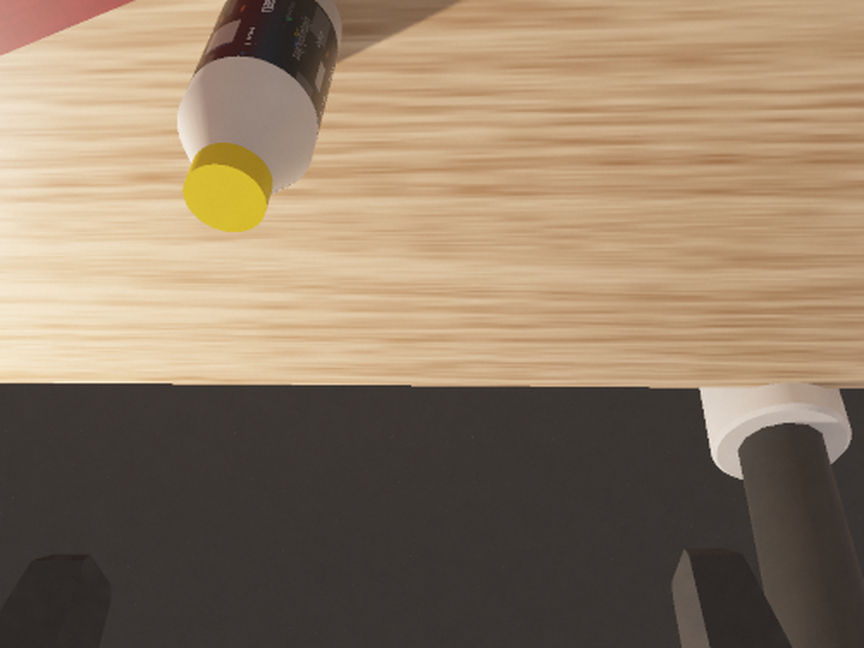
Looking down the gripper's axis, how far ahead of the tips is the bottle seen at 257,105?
22.4 cm.
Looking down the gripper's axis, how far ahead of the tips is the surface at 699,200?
31.4 cm.
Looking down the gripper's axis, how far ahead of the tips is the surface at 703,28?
31.2 cm.
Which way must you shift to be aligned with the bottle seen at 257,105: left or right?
Left.
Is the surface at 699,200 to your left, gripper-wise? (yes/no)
No.
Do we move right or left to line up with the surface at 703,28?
Right.
